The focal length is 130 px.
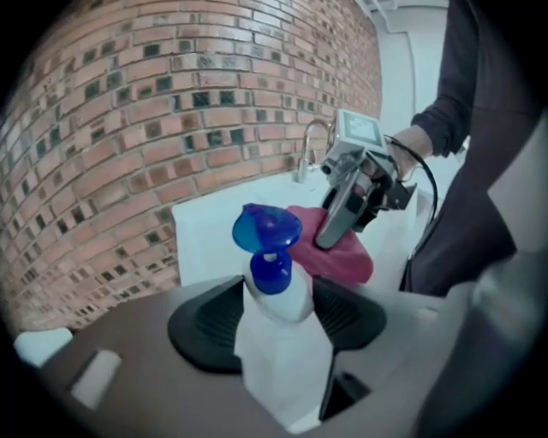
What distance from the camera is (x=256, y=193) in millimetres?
465

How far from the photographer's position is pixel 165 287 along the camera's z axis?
42.7 centimetres

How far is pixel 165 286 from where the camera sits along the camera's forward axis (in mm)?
426

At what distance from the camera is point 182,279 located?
18.4 cm

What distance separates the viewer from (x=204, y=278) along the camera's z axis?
0.202 m

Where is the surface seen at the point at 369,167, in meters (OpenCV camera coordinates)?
(0.117, -0.062, 0.136)

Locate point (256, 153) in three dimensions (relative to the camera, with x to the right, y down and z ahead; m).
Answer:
(-0.073, -0.233, 0.445)

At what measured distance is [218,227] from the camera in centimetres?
33.8

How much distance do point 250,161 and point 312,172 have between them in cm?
32.9

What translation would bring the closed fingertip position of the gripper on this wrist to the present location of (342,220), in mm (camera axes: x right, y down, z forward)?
(68, -49, 30)

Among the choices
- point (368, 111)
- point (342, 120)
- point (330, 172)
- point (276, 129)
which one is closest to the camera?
point (342, 120)

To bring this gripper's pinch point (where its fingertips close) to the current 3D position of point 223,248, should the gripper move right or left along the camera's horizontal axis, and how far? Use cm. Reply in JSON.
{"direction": "left", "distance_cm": 12.9}

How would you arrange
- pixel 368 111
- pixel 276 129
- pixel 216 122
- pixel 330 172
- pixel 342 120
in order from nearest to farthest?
1. pixel 342 120
2. pixel 330 172
3. pixel 216 122
4. pixel 276 129
5. pixel 368 111

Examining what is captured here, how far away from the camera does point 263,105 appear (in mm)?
367

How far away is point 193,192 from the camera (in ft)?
1.218

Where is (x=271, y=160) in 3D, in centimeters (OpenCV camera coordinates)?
(-1.8, -22.8, 49.8)

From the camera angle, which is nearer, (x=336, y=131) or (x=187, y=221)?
(x=336, y=131)

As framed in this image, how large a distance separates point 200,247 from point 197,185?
0.707 ft

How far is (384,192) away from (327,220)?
0.099 meters

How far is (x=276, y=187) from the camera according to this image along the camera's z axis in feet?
1.643

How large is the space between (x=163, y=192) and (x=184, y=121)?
0.705 ft

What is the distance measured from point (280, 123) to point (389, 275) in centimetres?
57.8

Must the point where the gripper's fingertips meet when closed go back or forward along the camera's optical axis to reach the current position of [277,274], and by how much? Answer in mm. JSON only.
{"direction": "back", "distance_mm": 31}

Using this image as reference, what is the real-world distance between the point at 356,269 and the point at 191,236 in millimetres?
351

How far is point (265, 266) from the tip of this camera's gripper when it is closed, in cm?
4.0

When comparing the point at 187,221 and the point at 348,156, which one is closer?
the point at 348,156
